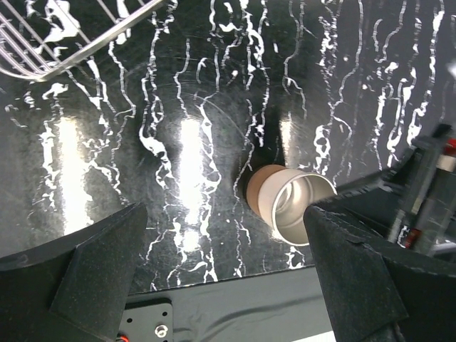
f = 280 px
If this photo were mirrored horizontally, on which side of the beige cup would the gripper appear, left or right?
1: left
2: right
2
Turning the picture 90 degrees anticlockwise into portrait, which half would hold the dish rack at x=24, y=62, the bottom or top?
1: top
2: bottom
2
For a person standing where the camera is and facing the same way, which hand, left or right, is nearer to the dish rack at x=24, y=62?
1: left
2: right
1
